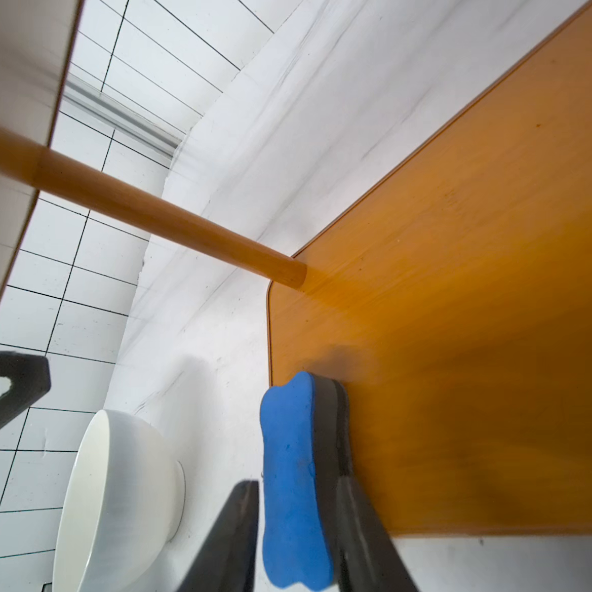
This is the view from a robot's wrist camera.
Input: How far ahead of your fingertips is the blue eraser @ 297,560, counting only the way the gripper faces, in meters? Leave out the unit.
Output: 0.007
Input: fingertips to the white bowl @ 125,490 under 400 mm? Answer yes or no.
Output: yes
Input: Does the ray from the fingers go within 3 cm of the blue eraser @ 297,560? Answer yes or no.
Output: no
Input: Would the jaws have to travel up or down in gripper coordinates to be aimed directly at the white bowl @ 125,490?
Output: down
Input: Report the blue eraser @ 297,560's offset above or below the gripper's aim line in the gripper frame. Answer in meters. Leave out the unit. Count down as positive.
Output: 0.042
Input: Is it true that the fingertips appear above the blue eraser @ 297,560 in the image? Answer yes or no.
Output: yes
